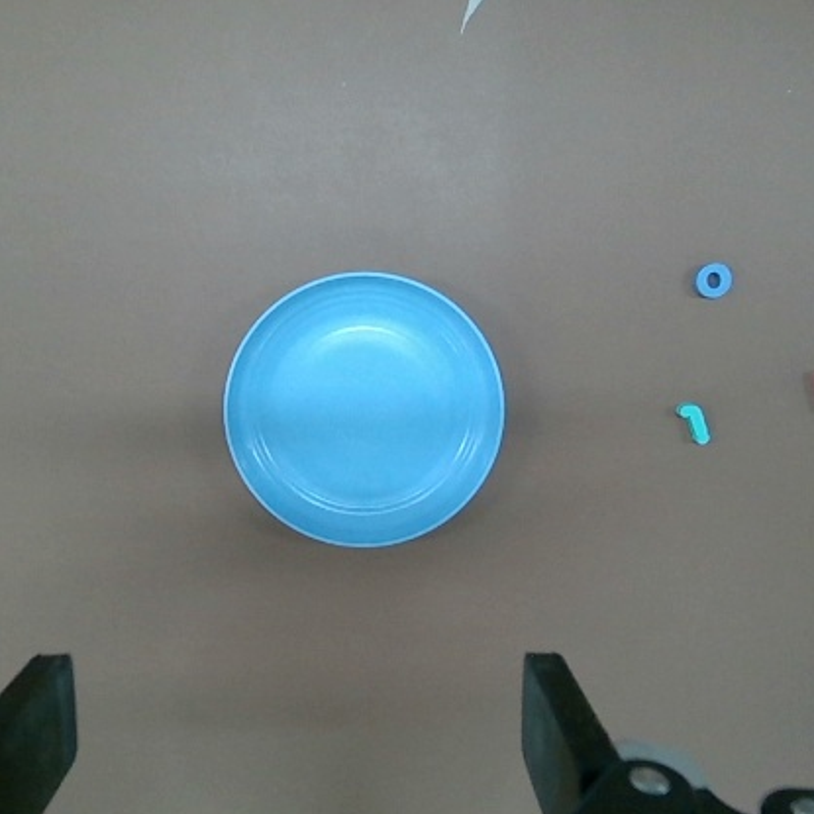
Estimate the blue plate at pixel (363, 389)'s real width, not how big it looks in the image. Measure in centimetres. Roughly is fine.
Around 20 cm
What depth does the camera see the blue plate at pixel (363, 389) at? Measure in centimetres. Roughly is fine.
Around 55 cm
